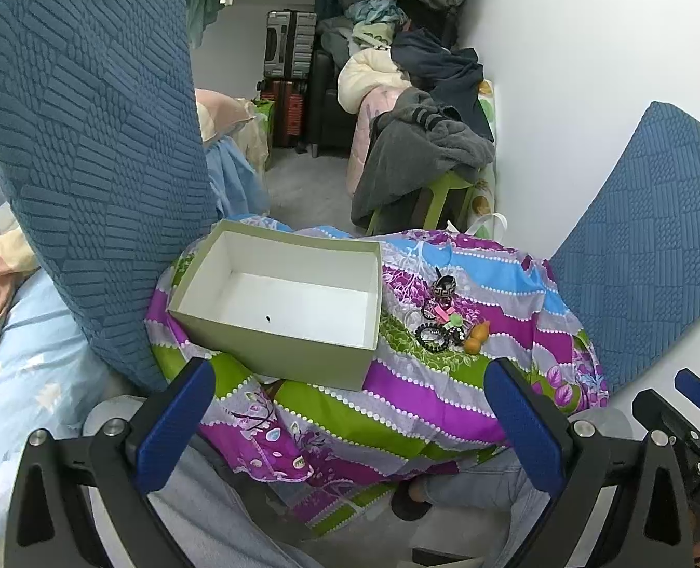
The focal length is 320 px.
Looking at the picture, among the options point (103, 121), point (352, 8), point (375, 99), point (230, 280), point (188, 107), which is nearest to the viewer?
point (103, 121)

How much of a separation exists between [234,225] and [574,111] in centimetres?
84.6

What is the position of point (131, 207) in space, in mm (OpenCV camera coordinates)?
(-251, -84, 296)

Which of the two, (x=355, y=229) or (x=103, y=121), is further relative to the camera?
(x=355, y=229)

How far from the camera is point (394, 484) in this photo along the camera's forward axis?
0.659 meters

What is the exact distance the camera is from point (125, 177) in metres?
0.275

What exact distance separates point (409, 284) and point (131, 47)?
53.5 centimetres

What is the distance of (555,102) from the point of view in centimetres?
65.3

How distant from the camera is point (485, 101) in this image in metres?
0.986

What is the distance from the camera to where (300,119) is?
1.595 m

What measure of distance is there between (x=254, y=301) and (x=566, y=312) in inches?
23.53

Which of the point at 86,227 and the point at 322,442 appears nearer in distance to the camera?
the point at 86,227

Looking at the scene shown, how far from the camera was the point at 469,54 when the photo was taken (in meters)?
1.010

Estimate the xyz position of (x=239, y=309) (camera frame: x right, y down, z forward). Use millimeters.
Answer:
(-168, 40, 466)

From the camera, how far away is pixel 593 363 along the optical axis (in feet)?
1.442

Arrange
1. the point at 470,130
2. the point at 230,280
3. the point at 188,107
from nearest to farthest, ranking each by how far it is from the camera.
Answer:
the point at 188,107
the point at 230,280
the point at 470,130

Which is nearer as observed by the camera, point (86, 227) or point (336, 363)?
point (86, 227)

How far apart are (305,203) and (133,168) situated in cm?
113.9

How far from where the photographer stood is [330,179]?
1565mm

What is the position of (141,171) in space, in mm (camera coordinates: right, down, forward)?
(-248, -130, 303)

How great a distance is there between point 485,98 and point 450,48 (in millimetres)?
480

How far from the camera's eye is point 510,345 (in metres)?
0.473

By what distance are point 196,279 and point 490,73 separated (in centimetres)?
129.3
